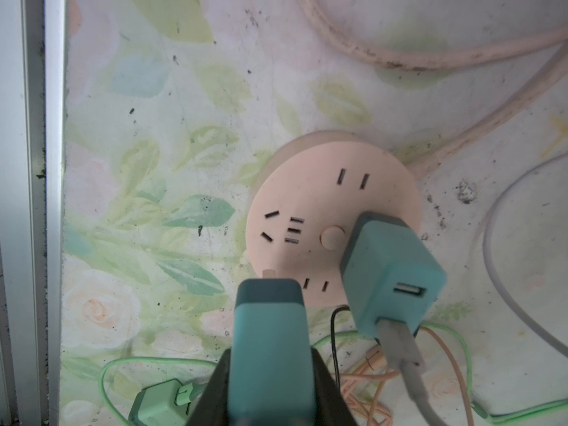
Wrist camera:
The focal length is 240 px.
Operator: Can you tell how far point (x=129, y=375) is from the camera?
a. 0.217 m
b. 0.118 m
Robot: a.
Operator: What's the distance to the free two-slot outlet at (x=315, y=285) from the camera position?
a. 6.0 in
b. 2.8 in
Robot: a.
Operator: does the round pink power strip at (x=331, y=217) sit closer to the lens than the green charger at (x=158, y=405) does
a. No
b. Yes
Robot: b.
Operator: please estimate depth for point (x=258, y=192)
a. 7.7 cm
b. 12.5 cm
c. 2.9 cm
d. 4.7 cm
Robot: b.
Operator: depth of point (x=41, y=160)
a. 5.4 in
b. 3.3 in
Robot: a.
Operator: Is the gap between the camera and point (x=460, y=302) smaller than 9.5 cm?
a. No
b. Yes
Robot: a.
